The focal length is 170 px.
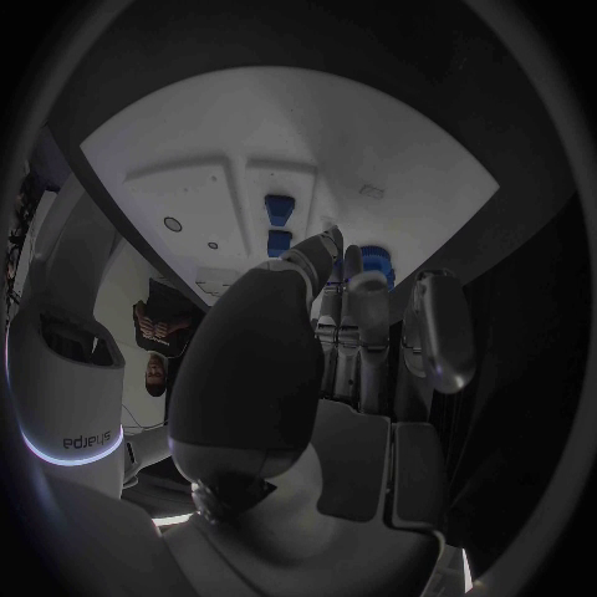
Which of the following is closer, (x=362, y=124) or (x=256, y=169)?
(x=362, y=124)

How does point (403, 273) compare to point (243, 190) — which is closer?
point (243, 190)

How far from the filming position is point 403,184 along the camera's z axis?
4.22 inches

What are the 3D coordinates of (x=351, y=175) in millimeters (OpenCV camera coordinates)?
(38, -74, 111)

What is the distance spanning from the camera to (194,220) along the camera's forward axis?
14.1cm

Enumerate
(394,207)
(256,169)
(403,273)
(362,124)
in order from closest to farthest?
(362,124), (256,169), (394,207), (403,273)

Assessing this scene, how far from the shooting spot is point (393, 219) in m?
0.14

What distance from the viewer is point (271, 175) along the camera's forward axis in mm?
106

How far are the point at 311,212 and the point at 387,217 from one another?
0.234 ft

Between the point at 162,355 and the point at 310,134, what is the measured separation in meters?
1.54

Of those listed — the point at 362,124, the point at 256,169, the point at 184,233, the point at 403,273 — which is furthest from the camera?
the point at 403,273

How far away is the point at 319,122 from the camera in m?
0.08

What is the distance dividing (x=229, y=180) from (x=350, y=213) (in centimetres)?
10.5

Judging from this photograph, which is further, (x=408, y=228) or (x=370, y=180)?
(x=408, y=228)

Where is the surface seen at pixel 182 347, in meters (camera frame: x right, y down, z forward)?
(-0.937, 0.306, 1.108)

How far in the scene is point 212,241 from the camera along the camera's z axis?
0.17 meters

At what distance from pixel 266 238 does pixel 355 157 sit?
0.338ft

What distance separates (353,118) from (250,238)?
0.455 ft

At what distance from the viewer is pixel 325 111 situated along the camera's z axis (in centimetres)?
7.5

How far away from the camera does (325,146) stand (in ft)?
0.31

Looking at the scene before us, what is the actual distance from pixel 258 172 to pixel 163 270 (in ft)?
0.94

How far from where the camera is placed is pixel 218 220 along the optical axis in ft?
0.47

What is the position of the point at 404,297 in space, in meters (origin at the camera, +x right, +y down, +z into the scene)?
(0.195, -0.002, 0.282)
